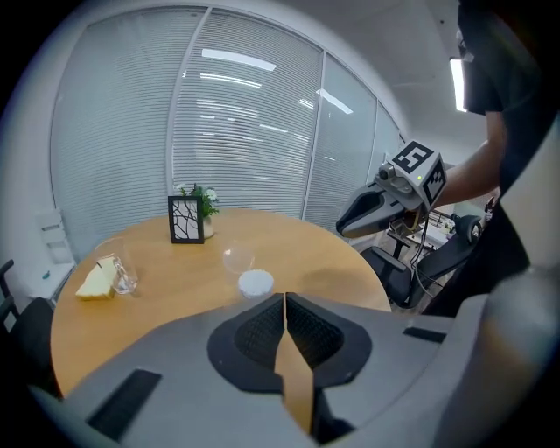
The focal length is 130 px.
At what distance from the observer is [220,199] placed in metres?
0.907

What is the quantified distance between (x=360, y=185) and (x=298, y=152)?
1.119m

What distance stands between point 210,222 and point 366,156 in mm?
1994

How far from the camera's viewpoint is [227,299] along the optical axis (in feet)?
0.746

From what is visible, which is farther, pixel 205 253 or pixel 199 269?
pixel 205 253

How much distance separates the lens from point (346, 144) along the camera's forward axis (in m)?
1.273

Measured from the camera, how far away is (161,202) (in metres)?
0.711

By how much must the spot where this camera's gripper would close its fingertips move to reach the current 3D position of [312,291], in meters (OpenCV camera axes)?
(0.061, 0.097, 0.163)

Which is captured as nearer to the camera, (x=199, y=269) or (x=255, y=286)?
(x=255, y=286)

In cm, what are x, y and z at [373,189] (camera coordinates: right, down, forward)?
(16.1, -6.3, 20.2)

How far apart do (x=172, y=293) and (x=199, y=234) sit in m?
0.217

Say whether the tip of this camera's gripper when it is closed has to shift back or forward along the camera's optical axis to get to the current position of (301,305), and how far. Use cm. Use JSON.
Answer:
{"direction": "back", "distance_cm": 2.7}

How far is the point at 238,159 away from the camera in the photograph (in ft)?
2.838

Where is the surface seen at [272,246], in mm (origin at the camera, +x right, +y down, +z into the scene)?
(-32, 73, 446)

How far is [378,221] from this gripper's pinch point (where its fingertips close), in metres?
0.158

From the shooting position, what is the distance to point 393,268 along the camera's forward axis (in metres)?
0.623

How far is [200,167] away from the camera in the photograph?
2.508 ft

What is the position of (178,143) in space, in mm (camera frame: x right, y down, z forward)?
(-663, -524, 639)

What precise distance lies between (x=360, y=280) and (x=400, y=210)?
240 millimetres

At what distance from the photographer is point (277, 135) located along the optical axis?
0.921 metres

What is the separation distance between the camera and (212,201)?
38.4 cm

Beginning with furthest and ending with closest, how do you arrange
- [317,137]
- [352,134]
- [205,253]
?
[352,134] → [317,137] → [205,253]

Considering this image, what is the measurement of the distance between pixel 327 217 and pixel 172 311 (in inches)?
62.68

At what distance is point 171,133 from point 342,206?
6.020 feet

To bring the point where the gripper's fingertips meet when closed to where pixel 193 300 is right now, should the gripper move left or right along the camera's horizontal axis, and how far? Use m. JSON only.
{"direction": "left", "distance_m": 0.180}

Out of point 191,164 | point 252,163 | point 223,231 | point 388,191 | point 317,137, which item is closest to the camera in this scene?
point 388,191

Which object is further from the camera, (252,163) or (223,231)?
(252,163)
